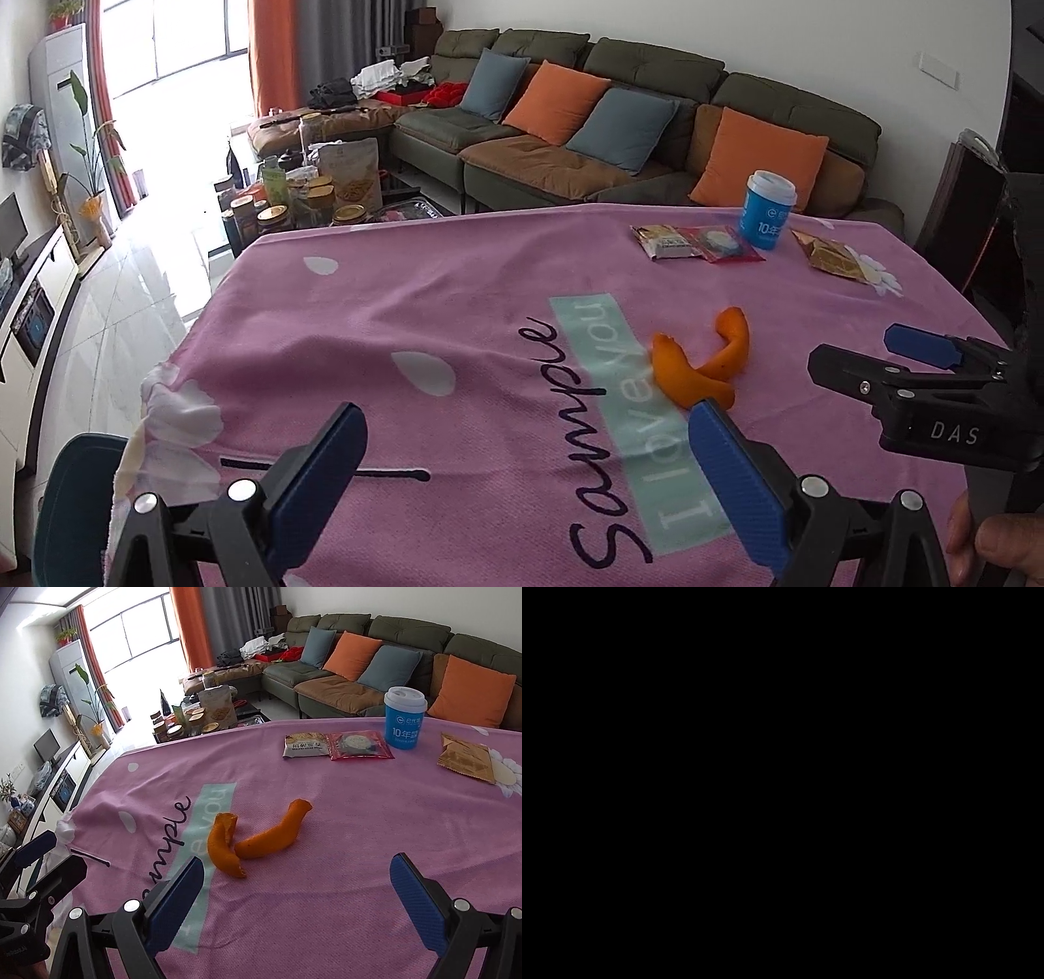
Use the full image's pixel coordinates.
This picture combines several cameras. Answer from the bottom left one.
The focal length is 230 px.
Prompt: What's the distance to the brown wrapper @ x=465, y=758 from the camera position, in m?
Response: 0.244

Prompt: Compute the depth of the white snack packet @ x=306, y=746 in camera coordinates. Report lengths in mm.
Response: 294

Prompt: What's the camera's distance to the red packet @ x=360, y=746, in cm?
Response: 29.3

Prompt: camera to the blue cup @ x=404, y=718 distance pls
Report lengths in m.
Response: 0.261

